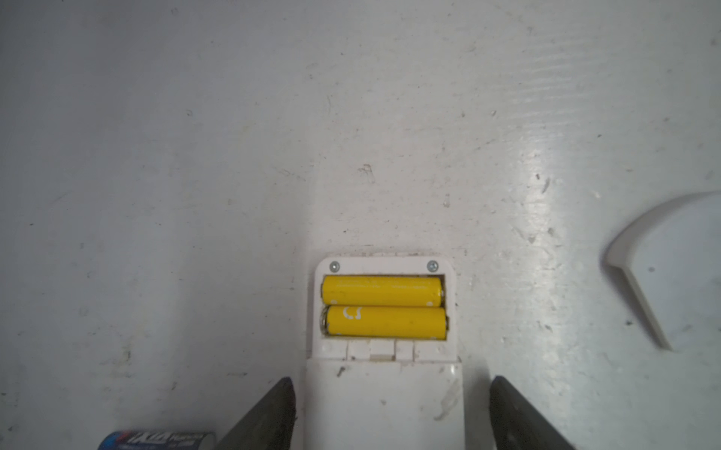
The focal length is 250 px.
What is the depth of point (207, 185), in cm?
11.7
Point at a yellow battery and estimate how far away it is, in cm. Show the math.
Pixel: (349, 321)
Edges: (325, 320), (445, 324)
Apparent span = sqrt((445 - 325)^2 + (324 - 320)^2) = 120 px
Physical span ≈ 4.4 cm
Distance from the camera = focal length * physical span / apparent span = 250 * 4.4 / 120 = 9.2 cm
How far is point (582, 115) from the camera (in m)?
0.104
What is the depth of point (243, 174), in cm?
11.5
